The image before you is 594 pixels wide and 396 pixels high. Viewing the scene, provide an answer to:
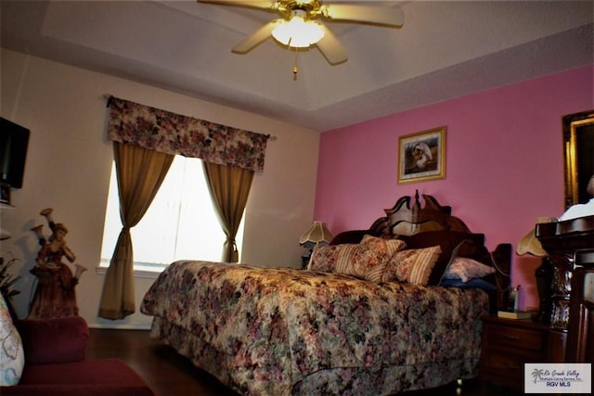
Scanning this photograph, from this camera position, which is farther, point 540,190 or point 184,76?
point 184,76

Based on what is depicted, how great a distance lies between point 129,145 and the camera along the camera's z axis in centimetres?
434

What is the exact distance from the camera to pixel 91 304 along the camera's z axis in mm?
4121

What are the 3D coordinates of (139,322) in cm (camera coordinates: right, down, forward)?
(-163, 129, 436)

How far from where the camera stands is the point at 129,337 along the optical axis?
3920 mm

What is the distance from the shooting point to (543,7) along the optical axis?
2.81m

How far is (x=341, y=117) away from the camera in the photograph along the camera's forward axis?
5035 mm

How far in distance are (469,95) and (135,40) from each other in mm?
3134

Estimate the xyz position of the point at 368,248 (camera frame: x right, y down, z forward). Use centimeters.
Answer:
(60, 42, 356)

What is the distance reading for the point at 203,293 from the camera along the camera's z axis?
111 inches

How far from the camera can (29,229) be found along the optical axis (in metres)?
3.89

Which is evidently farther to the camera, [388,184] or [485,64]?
[388,184]

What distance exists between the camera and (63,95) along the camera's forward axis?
4.11 m

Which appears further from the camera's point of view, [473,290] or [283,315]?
[473,290]

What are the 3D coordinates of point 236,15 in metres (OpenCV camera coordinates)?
(-0.56, -1.70, 3.91)

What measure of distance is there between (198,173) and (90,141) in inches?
46.2

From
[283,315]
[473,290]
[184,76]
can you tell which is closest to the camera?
[283,315]

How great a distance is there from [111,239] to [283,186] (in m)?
2.12

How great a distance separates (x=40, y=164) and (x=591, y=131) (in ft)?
15.3

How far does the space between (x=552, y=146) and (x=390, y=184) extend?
5.44ft

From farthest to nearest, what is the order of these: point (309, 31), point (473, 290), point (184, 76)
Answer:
point (184, 76)
point (473, 290)
point (309, 31)

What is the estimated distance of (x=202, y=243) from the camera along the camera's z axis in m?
4.85

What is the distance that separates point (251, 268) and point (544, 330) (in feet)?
6.32
